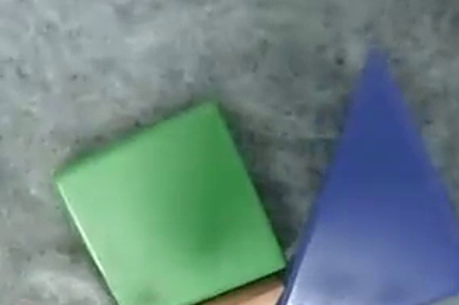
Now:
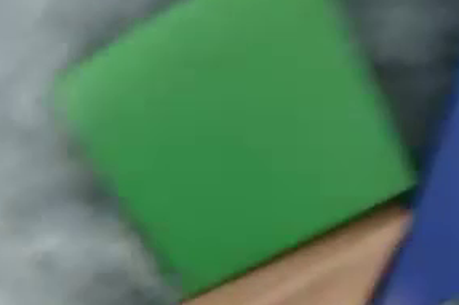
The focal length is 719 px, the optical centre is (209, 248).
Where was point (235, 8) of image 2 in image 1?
[170, 142]
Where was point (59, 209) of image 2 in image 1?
[47, 257]
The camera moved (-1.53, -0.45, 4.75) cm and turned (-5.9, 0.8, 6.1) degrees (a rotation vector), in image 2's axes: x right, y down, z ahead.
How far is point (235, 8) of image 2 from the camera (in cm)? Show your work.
In image 1: (170, 142)
Lens distortion: small
Without the rotation = (170, 142) rotated by (5.9, -0.8, -6.1) degrees = (144, 70)
Disparity in x = 144 − 235 = -91 px
Pixels from centre = 144 − 209 = -65 px
Depth = (focal length × move right − pixels from centre × move ahead) / disparity = (719 × (-1.53) − (-65) × 4.75) / (-91) = (-1100.07 − (-308.75)) / (-91) = -791.32 / (-91) = 8.7 cm
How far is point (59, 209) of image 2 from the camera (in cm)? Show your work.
In image 1: (47, 257)
Lens distortion: small
Without the rotation = (47, 257) rotated by (5.9, -0.8, -6.1) degrees = (34, 201)
Disparity in x = 34 − 59 = -25 px
Pixels from centre = 34 − 209 = -175 px
Depth = (focal length × move right − pixels from centre × move ahead) / disparity = (719 × (-1.53) − (-175) × 4.75) / (-25) = (-1100.07 − (-831.25)) / (-25) = -268.82 / (-25) = 10.8 cm
